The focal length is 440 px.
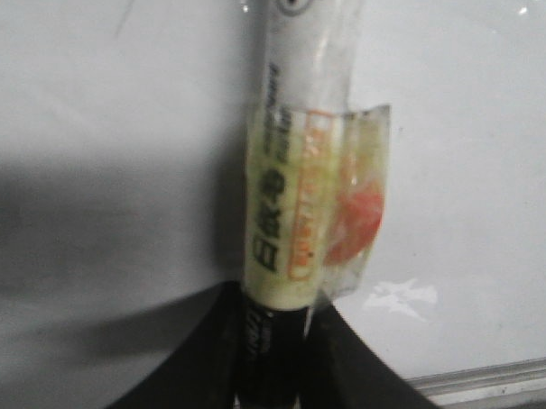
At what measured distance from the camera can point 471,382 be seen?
15.5 centimetres

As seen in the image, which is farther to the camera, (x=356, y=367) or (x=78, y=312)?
(x=78, y=312)

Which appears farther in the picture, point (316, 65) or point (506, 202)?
point (506, 202)

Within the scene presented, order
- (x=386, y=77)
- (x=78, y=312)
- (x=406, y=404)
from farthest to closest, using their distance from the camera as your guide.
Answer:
(x=78, y=312)
(x=386, y=77)
(x=406, y=404)

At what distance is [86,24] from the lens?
0.077 m

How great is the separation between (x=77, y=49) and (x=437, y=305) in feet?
0.371

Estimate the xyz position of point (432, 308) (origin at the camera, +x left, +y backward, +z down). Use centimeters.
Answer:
(-4.6, -13.2, 3.0)

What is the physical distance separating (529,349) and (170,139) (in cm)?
13.8

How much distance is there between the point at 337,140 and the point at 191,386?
4.6 centimetres

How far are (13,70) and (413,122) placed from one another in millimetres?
79

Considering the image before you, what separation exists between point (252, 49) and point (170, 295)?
0.209 feet

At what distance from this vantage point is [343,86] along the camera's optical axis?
81mm

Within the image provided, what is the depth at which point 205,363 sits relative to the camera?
3.06 inches

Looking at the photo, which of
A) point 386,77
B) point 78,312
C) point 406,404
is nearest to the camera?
point 406,404

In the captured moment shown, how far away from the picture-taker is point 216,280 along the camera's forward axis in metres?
0.113

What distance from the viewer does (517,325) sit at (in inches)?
5.63

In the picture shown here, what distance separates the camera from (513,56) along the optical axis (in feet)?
0.304

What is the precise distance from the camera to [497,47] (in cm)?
9.1

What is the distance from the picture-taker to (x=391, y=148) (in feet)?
0.326

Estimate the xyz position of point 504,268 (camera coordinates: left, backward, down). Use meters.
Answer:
(-0.065, -0.127, 0.018)

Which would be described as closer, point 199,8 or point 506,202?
point 199,8

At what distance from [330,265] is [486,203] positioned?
0.047m

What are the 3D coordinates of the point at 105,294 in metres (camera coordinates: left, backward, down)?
(0.041, -0.109, 0.022)
